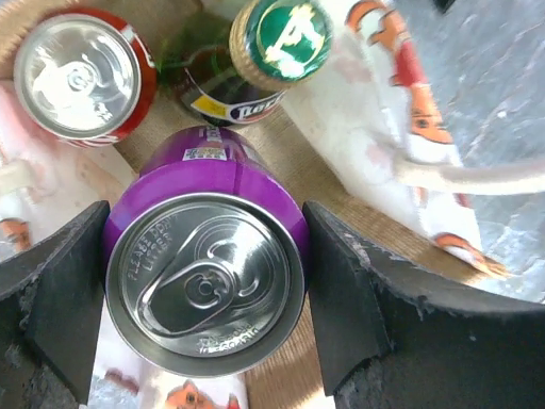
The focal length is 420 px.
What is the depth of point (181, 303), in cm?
11.1
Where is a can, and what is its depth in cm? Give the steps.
Location: (85, 83)
Edges: (38, 124), (133, 29)
Size in the image = √((133 − 38)² + (124 − 29)²) = 134 px
True size ≈ 6.0 cm
Distance from the camera = focal length × true size ÷ size in the image = 420 × 6.0 ÷ 134 = 18.8 cm
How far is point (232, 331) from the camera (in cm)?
11.5
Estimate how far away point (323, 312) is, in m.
0.112
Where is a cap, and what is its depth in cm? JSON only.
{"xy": [282, 33], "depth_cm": 12.3}
